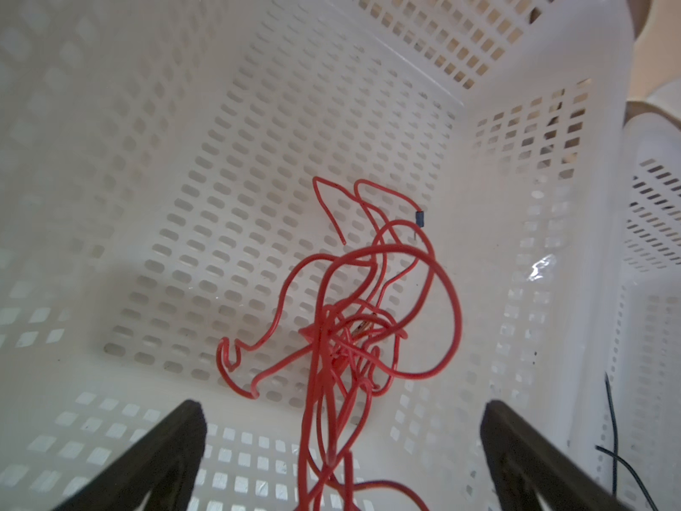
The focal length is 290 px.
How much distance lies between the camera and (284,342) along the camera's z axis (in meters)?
0.192

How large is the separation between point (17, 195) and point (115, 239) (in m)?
0.054

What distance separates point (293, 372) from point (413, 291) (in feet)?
0.347

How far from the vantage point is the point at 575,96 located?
0.177m

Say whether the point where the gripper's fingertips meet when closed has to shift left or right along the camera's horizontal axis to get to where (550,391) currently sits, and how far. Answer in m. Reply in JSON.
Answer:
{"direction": "right", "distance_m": 0.100}

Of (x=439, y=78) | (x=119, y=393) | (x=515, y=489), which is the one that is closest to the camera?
(x=515, y=489)

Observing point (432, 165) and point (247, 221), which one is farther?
point (432, 165)

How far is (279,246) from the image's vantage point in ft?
0.642

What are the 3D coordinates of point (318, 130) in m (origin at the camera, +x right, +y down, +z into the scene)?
(-0.016, -0.085, 0.209)

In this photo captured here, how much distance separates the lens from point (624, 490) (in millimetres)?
278

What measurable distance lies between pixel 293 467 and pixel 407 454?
2.80 inches

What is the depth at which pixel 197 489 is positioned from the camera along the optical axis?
5.05 inches

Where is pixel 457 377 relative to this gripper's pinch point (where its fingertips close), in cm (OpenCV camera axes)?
(7.0, 1.8, 7.7)

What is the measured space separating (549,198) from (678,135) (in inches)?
4.29

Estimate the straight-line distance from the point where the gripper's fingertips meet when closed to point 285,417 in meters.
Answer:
0.113

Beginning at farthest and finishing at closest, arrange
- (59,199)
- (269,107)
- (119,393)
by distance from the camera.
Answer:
1. (269,107)
2. (119,393)
3. (59,199)

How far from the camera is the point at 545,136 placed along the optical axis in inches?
7.31

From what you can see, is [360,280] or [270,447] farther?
[360,280]

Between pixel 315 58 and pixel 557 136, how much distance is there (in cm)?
17.3

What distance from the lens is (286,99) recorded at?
20.3cm

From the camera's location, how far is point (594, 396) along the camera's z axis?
14.1cm

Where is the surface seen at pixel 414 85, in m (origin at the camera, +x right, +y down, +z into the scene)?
(0.063, -0.133, 0.238)

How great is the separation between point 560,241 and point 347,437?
176 mm

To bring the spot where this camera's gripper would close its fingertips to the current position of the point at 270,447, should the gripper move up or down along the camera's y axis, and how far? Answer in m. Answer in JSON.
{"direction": "down", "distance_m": 0.055}

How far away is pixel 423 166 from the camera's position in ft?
0.773

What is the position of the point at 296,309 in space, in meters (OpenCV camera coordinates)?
(-0.030, 0.035, 0.196)
